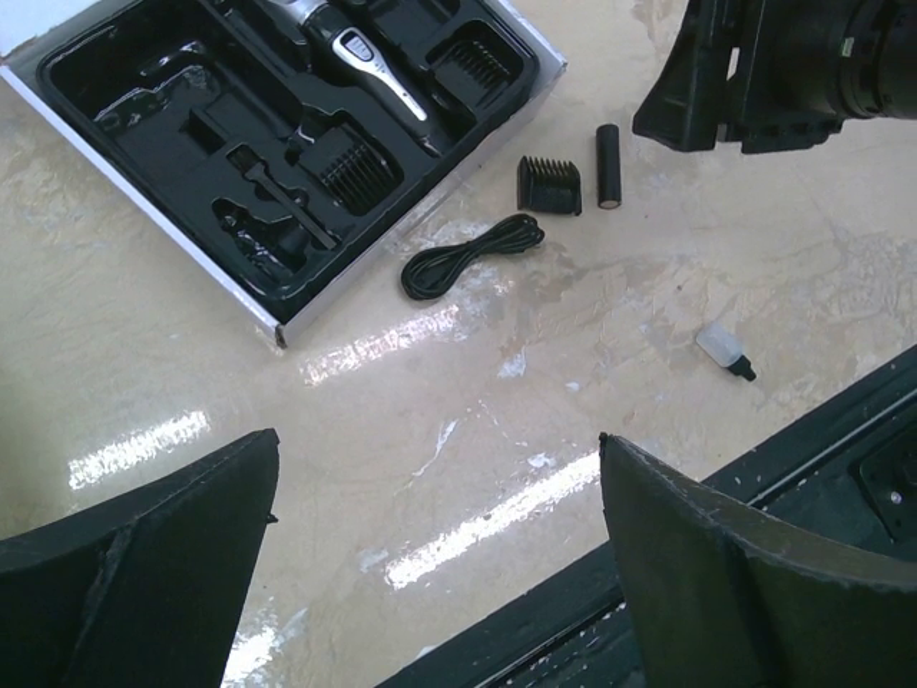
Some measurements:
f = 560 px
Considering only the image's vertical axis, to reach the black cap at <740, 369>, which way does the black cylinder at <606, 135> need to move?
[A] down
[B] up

[A] down

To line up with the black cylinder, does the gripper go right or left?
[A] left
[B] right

[B] right

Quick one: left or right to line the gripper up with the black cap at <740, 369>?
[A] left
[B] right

[B] right

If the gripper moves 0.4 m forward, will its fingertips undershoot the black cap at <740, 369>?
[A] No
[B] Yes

[A] No

